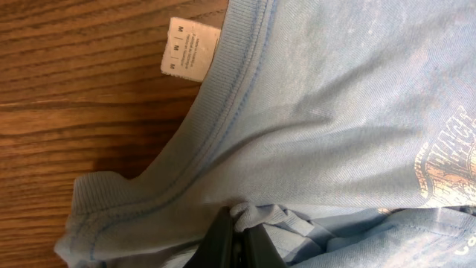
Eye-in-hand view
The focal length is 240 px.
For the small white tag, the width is 2.2 cm.
